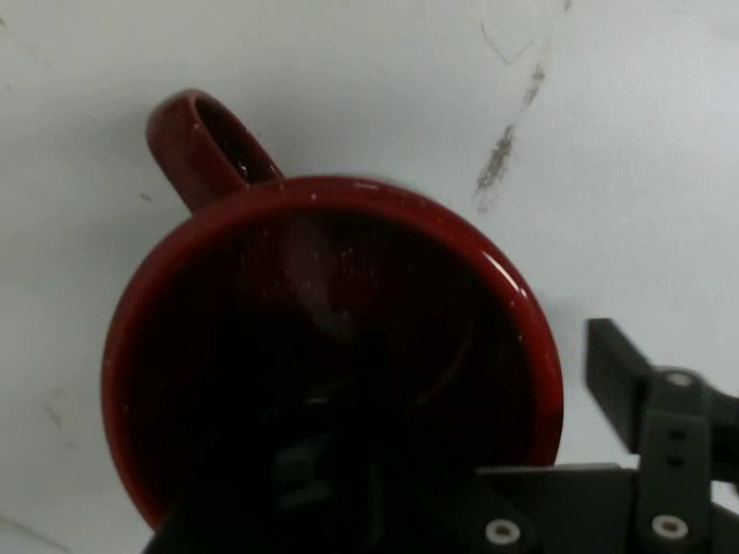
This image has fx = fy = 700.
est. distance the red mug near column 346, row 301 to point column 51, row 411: 10.5 cm
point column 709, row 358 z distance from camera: 21.7 cm
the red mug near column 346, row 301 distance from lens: 20.7 cm
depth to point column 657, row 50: 20.0 cm
